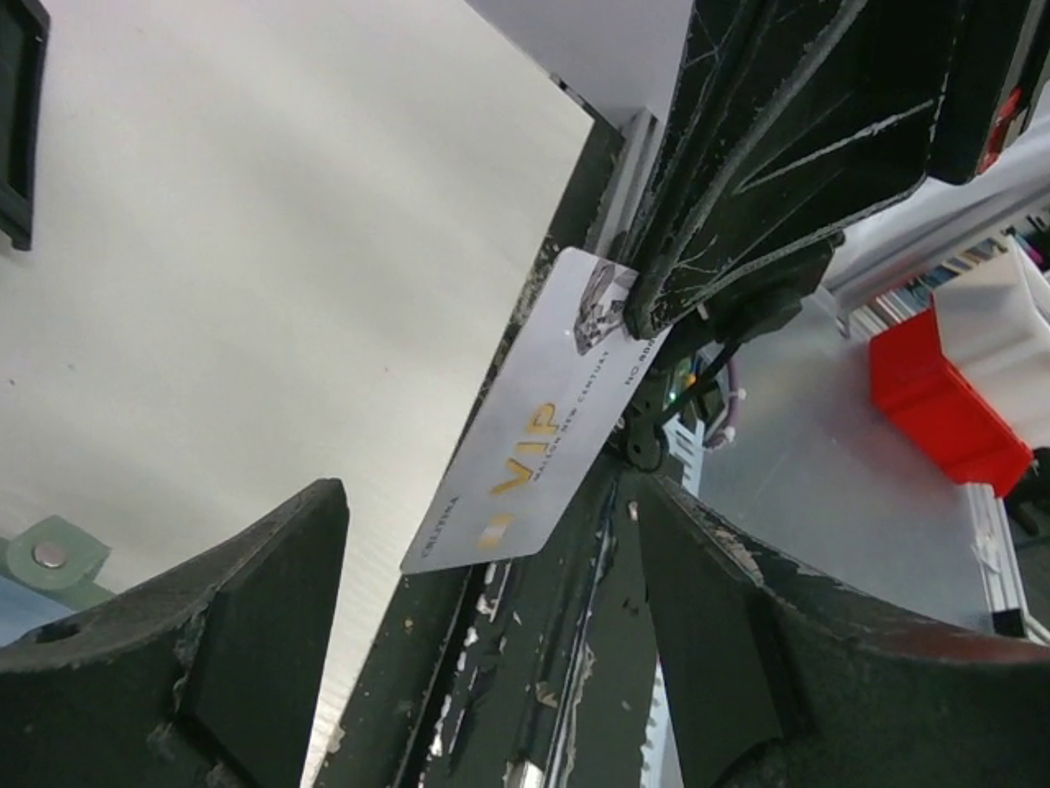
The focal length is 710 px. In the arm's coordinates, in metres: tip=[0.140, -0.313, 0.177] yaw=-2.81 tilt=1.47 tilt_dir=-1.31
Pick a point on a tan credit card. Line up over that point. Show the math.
Tan credit card: at (573, 368)
Where the gripper would land: (439, 519)
Error right in the picture ≈ 0.016 m
Error up in the picture ≈ 0.029 m
Picture right, in the arm's axes = (cos(yaw), sin(yaw)) = (cos(-2.81), sin(-2.81)) = (-0.946, -0.326)
Picture up, in the arm's axes = (-sin(yaw), cos(yaw)) = (0.326, -0.946)
Move = error right × picture right + error up × picture up = 0.016 × (-0.946, -0.326) + 0.029 × (0.326, -0.946) = (-0.006, -0.033) m
Target = tip + move = (0.140, -0.313) + (-0.006, -0.033) = (0.134, -0.346) m
Length of the move = √((-0.006)² + (-0.033)²) = 0.034 m
Lined up to begin with (within 0.02 m)? 0.034 ≥ 0.02, so no
